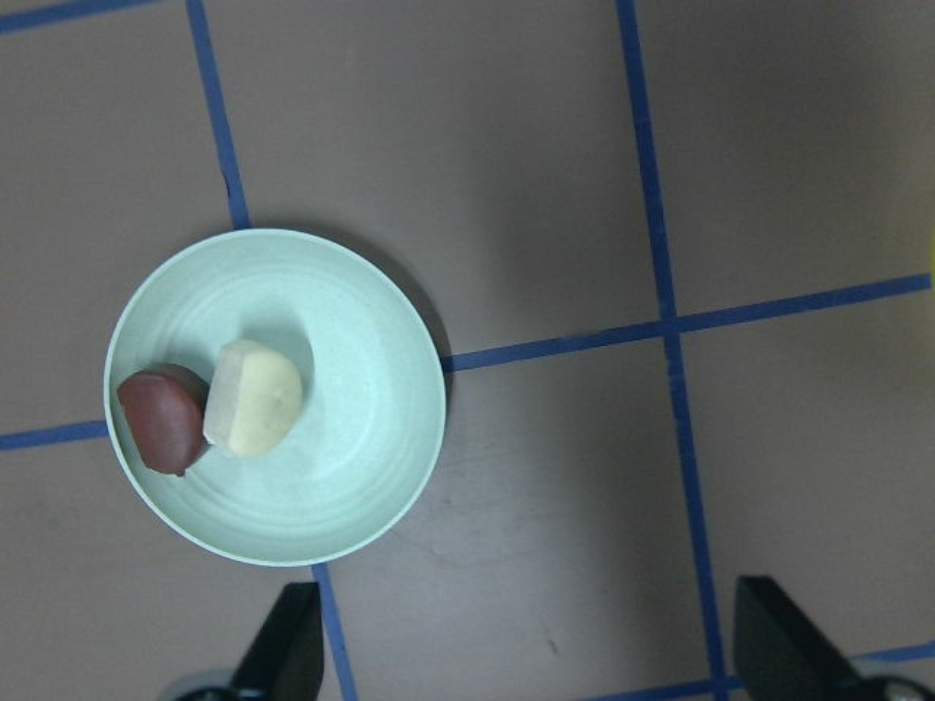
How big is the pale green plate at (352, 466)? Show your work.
True size ~ 20.3 cm
Opposite edges: (197, 244), (350, 551)
Apparent size = sqrt((350 - 197)**2 + (551 - 244)**2) = 343 px
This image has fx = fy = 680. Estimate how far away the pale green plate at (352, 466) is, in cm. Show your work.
Depth = focal length * true size / apparent size = 680 * 20.3 / 343 = 40.2 cm
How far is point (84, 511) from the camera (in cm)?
43.6
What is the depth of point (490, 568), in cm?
43.7
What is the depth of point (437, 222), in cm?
40.5
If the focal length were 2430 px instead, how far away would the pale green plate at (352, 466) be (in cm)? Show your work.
Depth = focal length * true size / apparent size = 2430 * 20.3 / 343 = 143.8 cm
